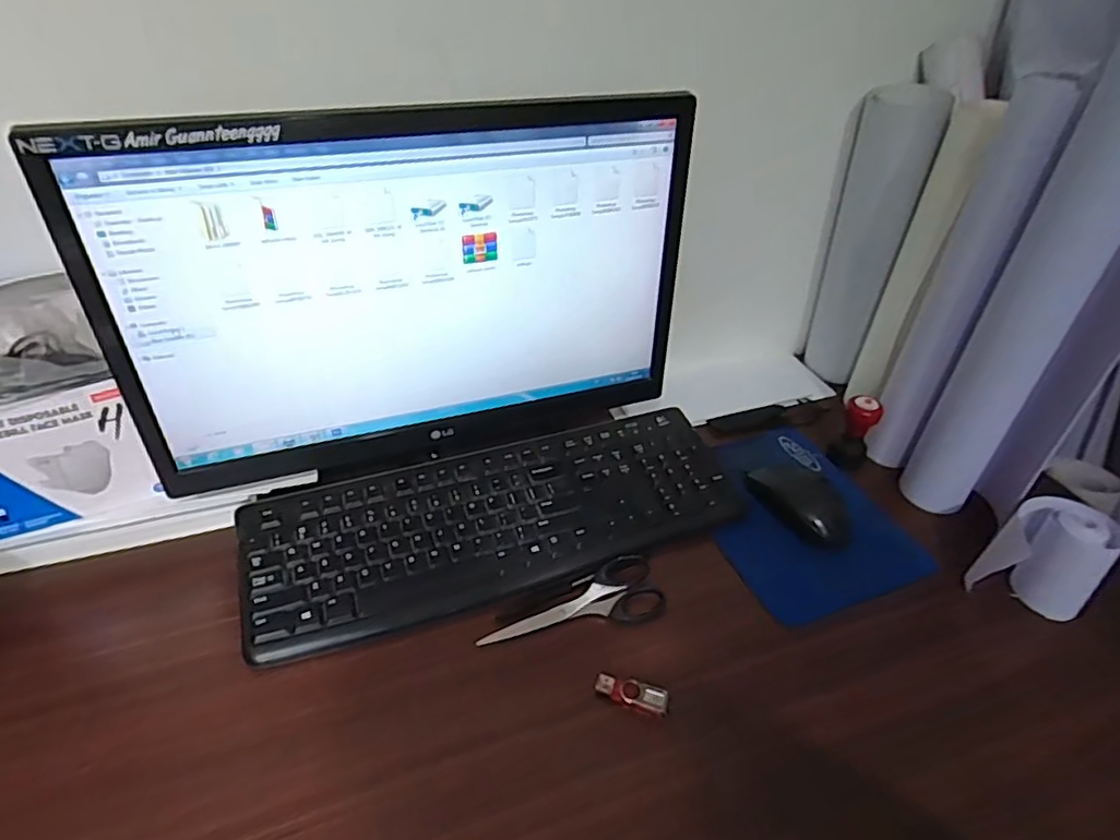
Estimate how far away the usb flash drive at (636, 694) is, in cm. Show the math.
Edges: (594, 682), (668, 704)
Real size across the view ≈ 5.6 cm
Apparent size = √((668 - 594)² + (704 - 682)²) = 77 px
Focal length ≈ 650 px
Distance = focal length · real size / apparent size = 650 · 5.6 / 77 = 47.3 cm
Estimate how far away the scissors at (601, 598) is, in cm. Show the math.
Edges: (477, 640), (663, 612)
Real size across the view ≈ 15.5 cm
Apparent size = √((663 - 477)² + (640 - 612)²) = 188 px
Distance = focal length · real size / apparent size = 650 · 15.5 / 188 = 53.6 cm
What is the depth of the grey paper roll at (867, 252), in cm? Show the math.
Edges: (918, 83), (809, 368)
Real size across the view ≈ 34.9 cm
Apparent size = √((918 - 809)² + (368 - 83)²) = 305 px
Distance = focal length · real size / apparent size = 650 · 34.9 / 305 = 74.4 cm
